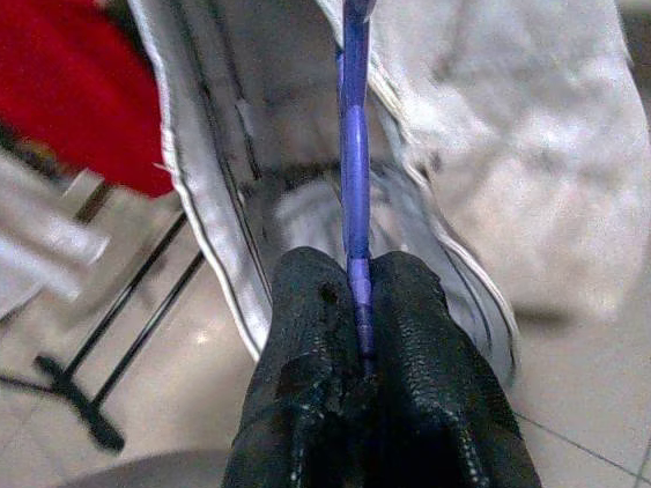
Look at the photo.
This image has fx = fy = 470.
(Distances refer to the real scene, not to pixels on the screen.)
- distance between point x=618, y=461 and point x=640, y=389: 10.1cm.
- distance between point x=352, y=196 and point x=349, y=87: 2.0cm.
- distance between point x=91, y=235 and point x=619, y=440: 91.8cm.
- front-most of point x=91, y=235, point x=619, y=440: Point x=619, y=440.
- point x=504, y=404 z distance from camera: 6.3cm.
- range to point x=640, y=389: 62.2cm.
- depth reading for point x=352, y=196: 9.2cm.
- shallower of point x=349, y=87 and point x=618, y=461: Point x=349, y=87.
